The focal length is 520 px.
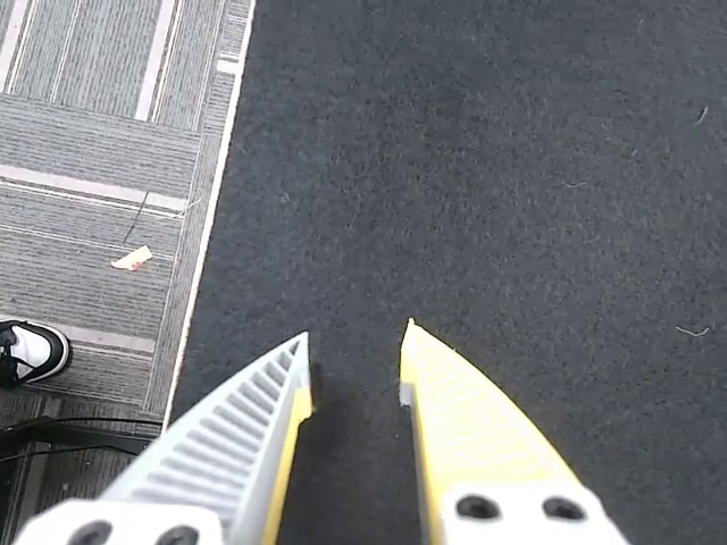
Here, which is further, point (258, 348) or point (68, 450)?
point (68, 450)

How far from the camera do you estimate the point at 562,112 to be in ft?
0.564

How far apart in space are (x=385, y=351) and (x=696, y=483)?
10.8 centimetres

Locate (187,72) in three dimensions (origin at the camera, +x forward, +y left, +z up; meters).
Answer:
(0.931, 0.293, 0.348)

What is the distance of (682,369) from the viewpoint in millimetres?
167

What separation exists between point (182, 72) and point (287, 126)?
2.855 feet

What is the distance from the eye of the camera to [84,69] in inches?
35.95

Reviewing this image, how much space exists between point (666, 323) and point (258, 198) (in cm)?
13.7

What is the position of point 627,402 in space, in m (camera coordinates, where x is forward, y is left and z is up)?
(0.165, -0.088, -0.043)

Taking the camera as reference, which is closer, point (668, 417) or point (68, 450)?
point (668, 417)

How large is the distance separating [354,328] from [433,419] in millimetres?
64

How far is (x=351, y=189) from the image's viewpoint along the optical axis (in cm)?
16.4

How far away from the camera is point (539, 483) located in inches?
3.18

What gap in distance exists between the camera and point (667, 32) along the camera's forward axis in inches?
7.00

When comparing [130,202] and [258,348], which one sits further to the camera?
[130,202]

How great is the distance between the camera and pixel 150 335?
88.2 centimetres

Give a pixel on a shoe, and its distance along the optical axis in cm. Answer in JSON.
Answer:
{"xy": [28, 351], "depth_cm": 79.8}

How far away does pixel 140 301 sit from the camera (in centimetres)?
88.5
